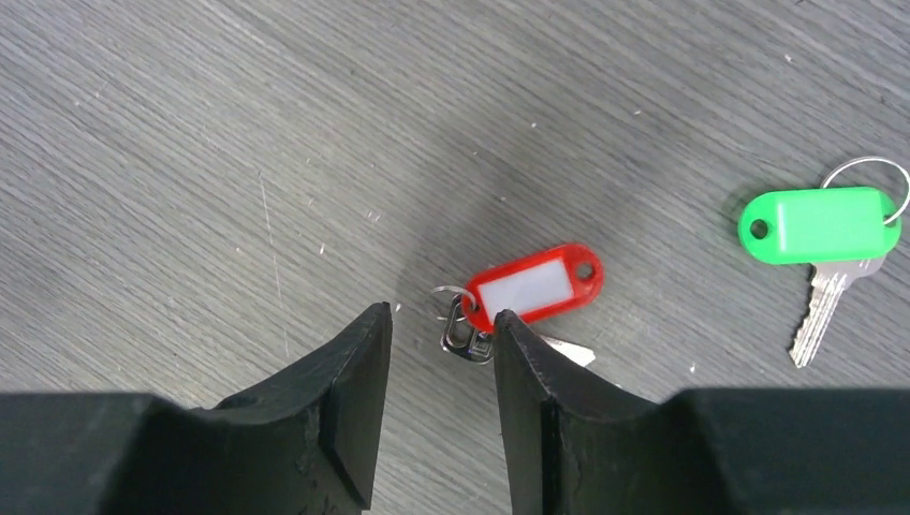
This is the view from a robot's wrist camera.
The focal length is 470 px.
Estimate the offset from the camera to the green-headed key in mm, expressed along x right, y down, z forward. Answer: (107, -11, 138)
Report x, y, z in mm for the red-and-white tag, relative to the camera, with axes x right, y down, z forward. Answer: (33, 7, 157)
